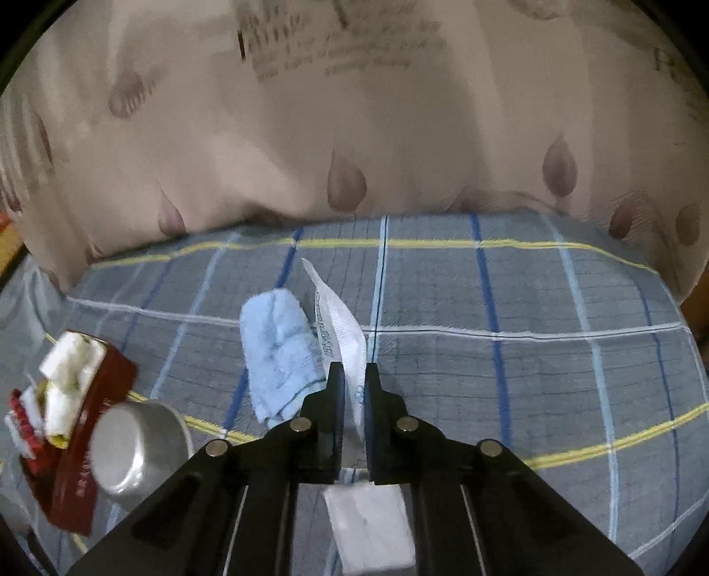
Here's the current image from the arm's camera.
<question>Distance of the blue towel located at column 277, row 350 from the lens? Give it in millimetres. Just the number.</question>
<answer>189</answer>
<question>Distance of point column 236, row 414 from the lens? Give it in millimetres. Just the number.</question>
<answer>191</answer>
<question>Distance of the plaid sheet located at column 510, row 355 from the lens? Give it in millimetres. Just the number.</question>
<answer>192</answer>
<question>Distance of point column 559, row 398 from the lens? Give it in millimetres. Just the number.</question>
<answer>157</answer>
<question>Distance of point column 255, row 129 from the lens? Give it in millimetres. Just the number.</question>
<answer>246</answer>
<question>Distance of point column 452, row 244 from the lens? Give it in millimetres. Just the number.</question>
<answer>272</answer>
